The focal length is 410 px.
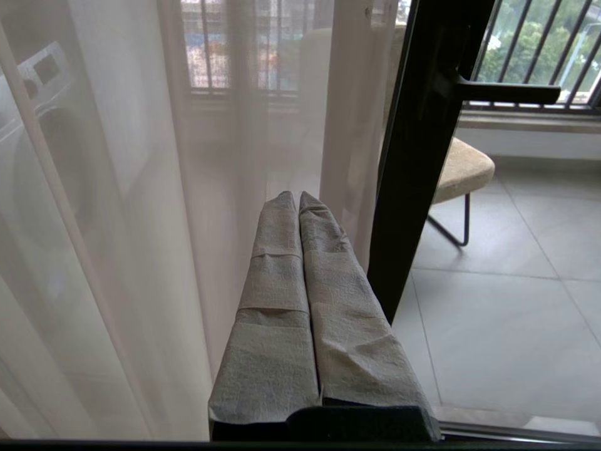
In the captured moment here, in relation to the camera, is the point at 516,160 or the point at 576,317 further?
the point at 516,160

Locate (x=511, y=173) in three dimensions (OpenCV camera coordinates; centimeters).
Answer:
(109.1, -26.6, 224.3)

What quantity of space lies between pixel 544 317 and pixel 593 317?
17.6 cm

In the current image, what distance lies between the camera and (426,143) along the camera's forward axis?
1.852ft

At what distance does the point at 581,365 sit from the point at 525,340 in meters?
0.171

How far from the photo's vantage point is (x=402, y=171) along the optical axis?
59.4cm

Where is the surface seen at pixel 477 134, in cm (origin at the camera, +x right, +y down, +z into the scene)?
(92.8, -47.6, 227.0)

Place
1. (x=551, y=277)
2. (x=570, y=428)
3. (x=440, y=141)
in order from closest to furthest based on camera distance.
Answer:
(x=440, y=141), (x=570, y=428), (x=551, y=277)

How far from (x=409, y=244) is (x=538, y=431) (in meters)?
0.959

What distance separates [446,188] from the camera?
4.915 ft

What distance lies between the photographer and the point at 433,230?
6.273ft

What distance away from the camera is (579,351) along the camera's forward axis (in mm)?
1499

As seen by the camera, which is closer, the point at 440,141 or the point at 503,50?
the point at 440,141

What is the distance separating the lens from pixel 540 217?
200.4 cm

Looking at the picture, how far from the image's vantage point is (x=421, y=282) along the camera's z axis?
66.68 inches

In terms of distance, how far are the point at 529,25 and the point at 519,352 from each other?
4.987ft

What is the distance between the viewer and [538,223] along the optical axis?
1.975 m

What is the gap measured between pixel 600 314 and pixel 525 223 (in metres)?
0.496

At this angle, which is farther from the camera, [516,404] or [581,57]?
[581,57]

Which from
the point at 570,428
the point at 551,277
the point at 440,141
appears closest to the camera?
the point at 440,141

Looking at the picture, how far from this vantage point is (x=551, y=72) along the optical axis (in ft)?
7.133

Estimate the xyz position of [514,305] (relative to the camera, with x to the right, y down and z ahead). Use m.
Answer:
(0.807, 0.308, 1.631)

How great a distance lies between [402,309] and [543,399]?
1.648ft
